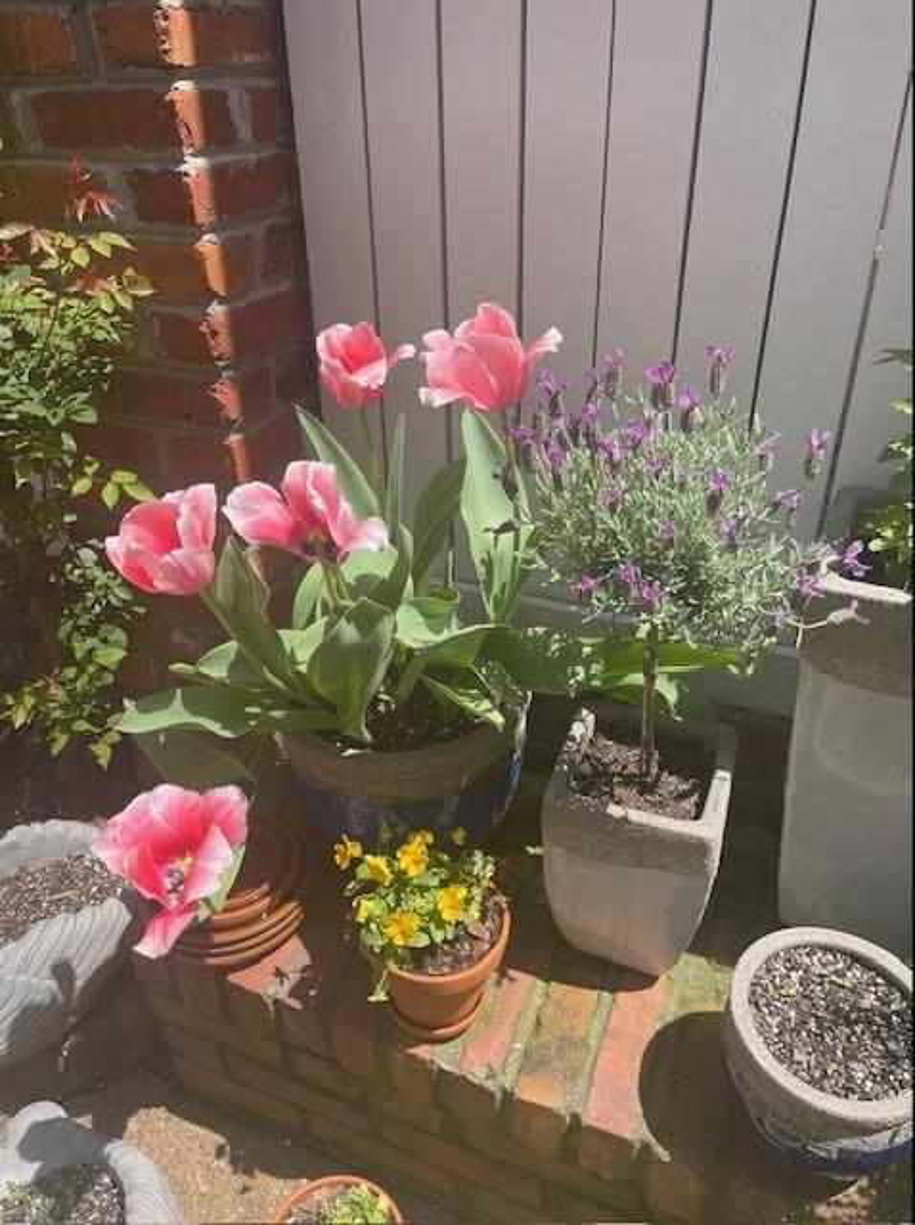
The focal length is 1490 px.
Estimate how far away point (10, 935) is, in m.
1.440
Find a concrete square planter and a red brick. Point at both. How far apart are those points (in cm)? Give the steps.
Concrete square planter: at (632, 854), depth: about 130.0 cm
Red brick: at (619, 1078), depth: about 131.0 cm
Difference across the image: about 19.9 cm
Depth difference = 131.0 - 130.0 = 1.0 cm
Distance = sqrt(difference across the image^2 + depth difference^2) = sqrt(19.9^2 + 1.0^2) = 19.9 cm
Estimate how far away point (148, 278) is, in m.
1.400
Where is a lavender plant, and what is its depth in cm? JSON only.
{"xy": [672, 515], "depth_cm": 120.5}
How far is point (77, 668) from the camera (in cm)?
151.2
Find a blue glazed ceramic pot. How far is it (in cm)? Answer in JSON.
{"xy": [410, 783], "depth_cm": 134.5}
